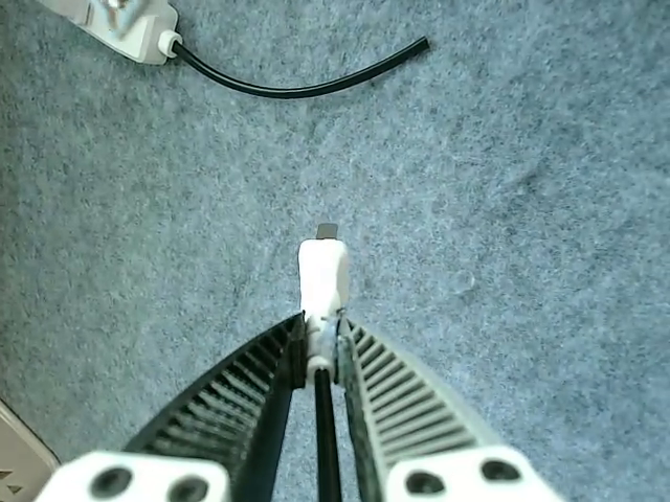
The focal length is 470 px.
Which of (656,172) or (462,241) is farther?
(462,241)

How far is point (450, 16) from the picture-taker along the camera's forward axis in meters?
0.181

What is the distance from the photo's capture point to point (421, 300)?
219 millimetres

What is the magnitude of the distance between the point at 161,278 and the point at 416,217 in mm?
159

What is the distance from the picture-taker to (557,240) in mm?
189

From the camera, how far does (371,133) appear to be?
8.10 inches

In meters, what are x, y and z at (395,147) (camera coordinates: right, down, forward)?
(0.026, -0.045, 0.203)

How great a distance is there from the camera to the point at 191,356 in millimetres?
290

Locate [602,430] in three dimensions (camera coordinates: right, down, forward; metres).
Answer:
(0.115, 0.077, 0.203)

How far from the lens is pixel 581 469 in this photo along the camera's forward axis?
0.212m

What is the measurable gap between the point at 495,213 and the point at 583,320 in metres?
0.056

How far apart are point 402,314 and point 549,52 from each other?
0.124m

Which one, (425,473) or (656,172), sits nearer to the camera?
(425,473)

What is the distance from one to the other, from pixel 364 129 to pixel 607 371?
0.144 metres

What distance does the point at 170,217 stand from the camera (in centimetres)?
26.4

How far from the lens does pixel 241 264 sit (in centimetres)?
25.5

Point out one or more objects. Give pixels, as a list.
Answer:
- white two-prong plug [326,274]

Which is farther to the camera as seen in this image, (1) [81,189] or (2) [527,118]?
(1) [81,189]
